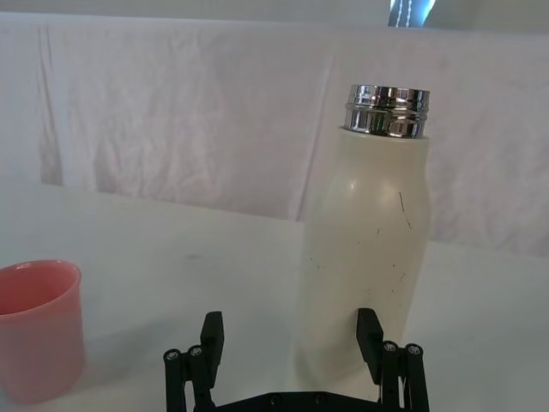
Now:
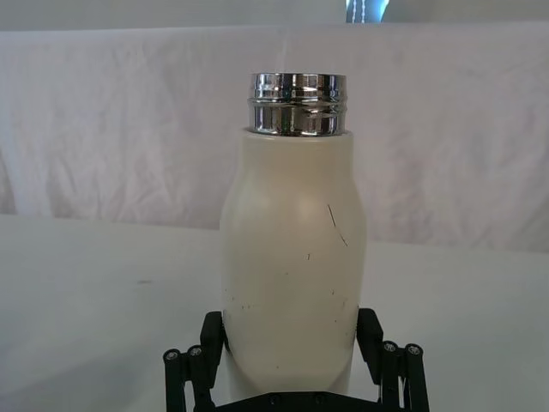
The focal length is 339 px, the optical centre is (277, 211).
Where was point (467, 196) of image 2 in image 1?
[495, 201]
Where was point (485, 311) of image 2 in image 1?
[509, 307]
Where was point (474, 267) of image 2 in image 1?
[499, 267]
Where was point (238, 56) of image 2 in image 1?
[287, 52]
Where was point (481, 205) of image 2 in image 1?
[508, 210]
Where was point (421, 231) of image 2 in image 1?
[447, 230]
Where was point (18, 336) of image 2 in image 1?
[91, 295]
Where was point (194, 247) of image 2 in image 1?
[235, 229]
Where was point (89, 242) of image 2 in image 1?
[138, 217]
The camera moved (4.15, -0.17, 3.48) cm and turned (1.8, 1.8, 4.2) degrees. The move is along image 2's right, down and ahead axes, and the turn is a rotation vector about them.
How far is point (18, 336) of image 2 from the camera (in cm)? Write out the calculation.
Same point in image 1: (91, 295)
Lens distortion: small
Corrected for the turn = (91, 295) rotated by (-1.8, -1.8, -4.2) degrees = (82, 322)
Shift in x = 82 - 18 = 64 px
Pixels from centre = 82 - 277 = -195 px
Depth = (focal length · move right - pixels from centre · move ahead) / shift = (339 · 4.15 - (-195) · 3.48) / 64 = (1406.85 - (-678.6)) / 64 = 2085.45 / 64 = 32.6 cm
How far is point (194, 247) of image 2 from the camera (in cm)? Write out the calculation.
Same point in image 1: (235, 229)
Lens distortion: small
Corrected for the turn = (235, 229) rotated by (-1.8, -1.8, -4.2) degrees = (226, 243)
Shift in x = 226 - 194 = 32 px
Pixels from centre = 226 - 277 = -51 px
Depth = (focal length · move right - pixels from centre · move ahead) / shift = (339 · 4.15 - (-51) · 3.48) / 32 = (1406.85 - (-177.48)) / 32 = 1584.33 / 32 = 49.5 cm
